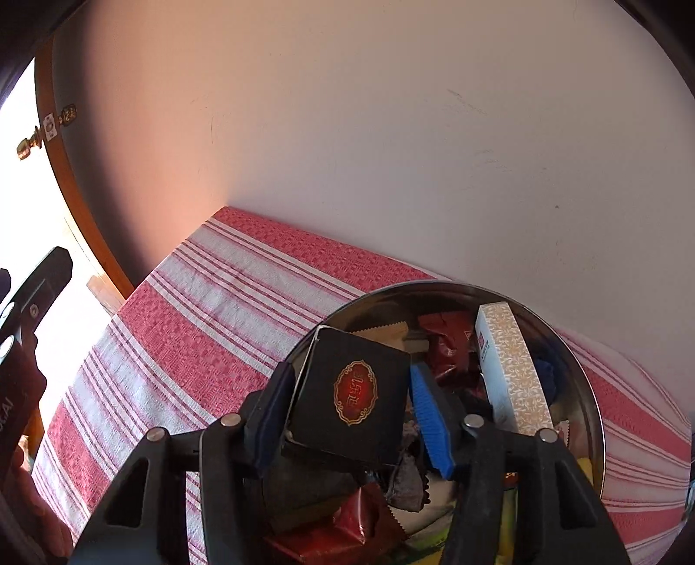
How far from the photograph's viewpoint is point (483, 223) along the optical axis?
0.20 m

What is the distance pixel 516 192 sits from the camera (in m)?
0.17

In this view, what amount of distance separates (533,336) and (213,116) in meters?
0.36

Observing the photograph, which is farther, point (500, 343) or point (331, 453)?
point (500, 343)

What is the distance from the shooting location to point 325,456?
0.281ft

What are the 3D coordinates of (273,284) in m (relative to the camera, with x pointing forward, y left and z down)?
(0.246, 0.073, -0.013)

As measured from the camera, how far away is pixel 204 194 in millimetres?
294

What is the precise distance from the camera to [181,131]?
0.23 m

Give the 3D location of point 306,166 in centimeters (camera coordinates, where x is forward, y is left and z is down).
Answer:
(22.1, 4.1, -12.2)

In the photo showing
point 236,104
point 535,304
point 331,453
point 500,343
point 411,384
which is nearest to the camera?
point 331,453

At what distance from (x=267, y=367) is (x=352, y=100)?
21.8 cm

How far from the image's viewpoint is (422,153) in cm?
17.6

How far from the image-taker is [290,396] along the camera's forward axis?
9.6cm

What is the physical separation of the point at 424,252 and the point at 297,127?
6.47 inches

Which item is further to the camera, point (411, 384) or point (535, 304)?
point (535, 304)

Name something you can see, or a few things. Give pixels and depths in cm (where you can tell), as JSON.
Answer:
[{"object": "tall white patterned box", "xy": [513, 370], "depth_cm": 13.7}, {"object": "plain wall", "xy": [391, 131], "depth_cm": 17.2}, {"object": "red-and-white striped cloth", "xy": [209, 330], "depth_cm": 21.1}, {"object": "round metal bowl", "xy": [579, 391]}, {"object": "red-gold emblem", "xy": [354, 391], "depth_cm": 10.0}]

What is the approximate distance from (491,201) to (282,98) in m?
0.19

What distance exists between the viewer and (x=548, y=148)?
5.02 inches
